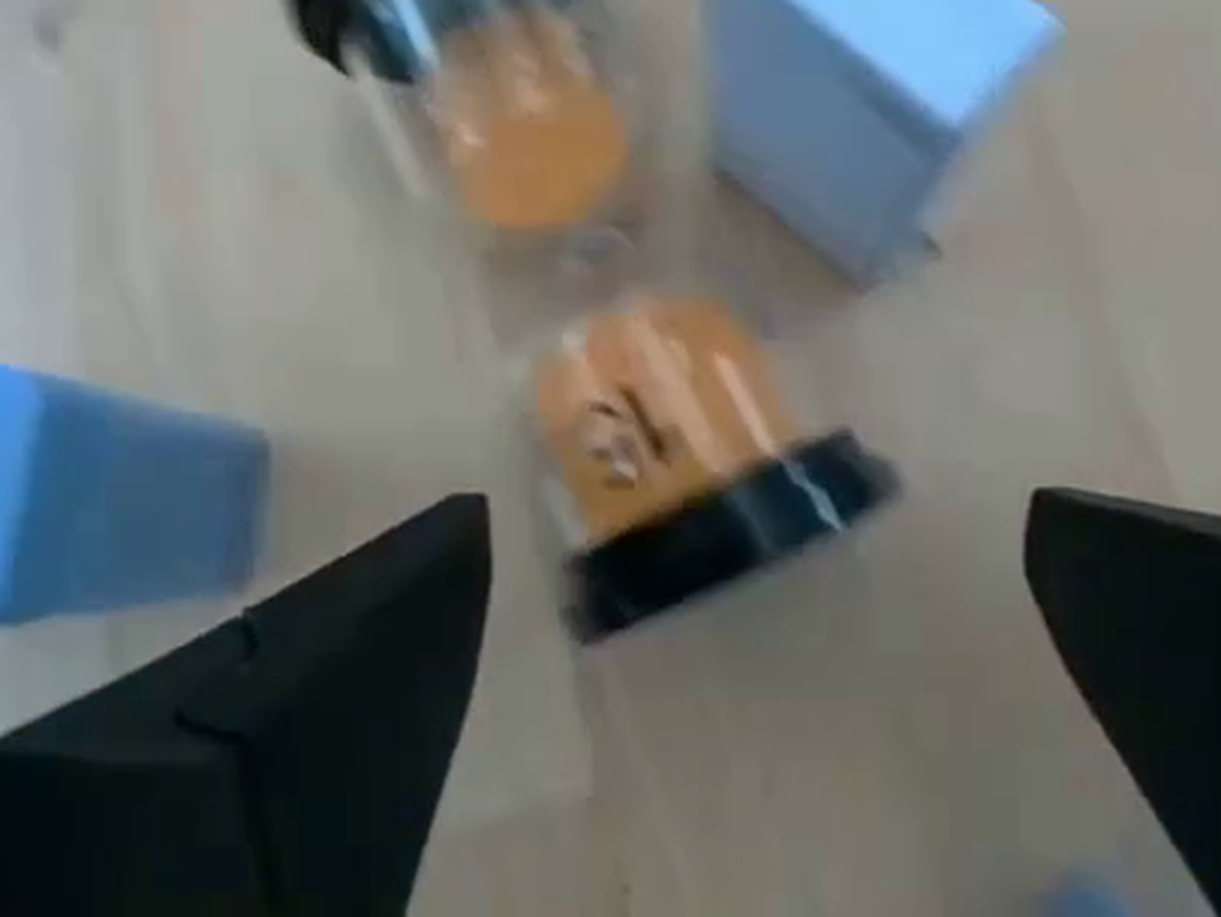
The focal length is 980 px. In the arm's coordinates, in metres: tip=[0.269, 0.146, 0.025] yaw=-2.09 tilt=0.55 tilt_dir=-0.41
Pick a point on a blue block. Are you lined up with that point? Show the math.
Blue block: at (70, 494)
Where the gripper would land: (774, 537)
Gap right in the image ≈ -0.077 m
Gap up in the image ≈ 0.004 m
Image right, in the arm's axes = (cos(yaw), sin(yaw)) = (cos(-2.09), sin(-2.09)) = (-0.496, -0.868)
Image up, in the arm's axes = (-sin(yaw), cos(yaw)) = (0.868, -0.496)
Move = gap right × image right + gap up × image up = -0.077 × (-0.496, -0.868) + 0.004 × (0.868, -0.496) = (0.042, 0.065) m
New position = tip + move = (0.269, 0.146) + (0.042, 0.065) = (0.311, 0.211) m
Distance to move = √(0.042² + 0.065²) = 0.077 m
Lined up (within 0.02 m)? 0.077 ≥ 0.02, so no
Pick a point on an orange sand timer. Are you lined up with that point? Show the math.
Orange sand timer: at (446, 1)
Where the gripper would land: (774, 537)
Gap right in the image ≈ -0.041 m
Gap up in the image ≈ 0.069 m
Image right, in the arm's axes = (cos(yaw), sin(yaw)) = (cos(-2.09), sin(-2.09)) = (-0.496, -0.868)
Image up, in the arm's axes = (-sin(yaw), cos(yaw)) = (0.868, -0.496)
Move = gap right × image right + gap up × image up = -0.041 × (-0.496, -0.868) + 0.069 × (0.868, -0.496) = (0.080, 0.001) m
New position = tip + move = (0.269, 0.146) + (0.080, 0.001) = (0.349, 0.147) m
Distance to move = √(0.080² + 0.001²) = 0.080 m
Lined up (within 0.02 m)? 0.080 ≥ 0.02, so no
